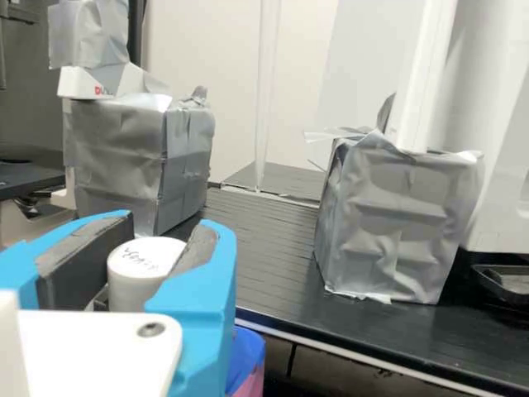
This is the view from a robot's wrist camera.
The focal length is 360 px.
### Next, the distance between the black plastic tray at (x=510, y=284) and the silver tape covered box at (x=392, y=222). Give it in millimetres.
105 millimeters

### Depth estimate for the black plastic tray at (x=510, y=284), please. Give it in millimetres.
274 millimeters

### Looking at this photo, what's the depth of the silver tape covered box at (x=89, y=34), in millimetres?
286 millimeters

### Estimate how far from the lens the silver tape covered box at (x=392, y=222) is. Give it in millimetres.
259 millimeters

